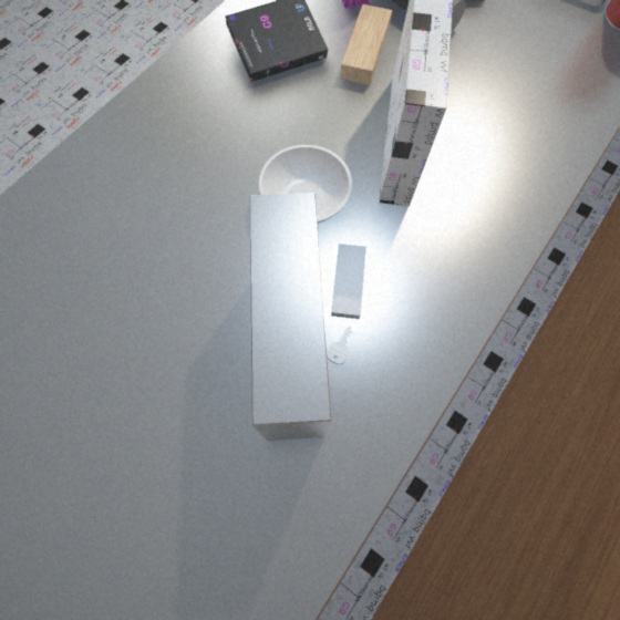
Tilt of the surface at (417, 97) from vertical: 90 degrees
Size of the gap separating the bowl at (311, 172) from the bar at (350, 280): 25 millimeters
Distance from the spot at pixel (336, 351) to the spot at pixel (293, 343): 123 millimeters
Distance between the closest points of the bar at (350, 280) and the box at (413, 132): 61 millimeters
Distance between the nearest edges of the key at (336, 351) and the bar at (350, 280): 8 millimeters
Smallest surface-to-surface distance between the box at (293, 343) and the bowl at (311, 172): 27 millimeters
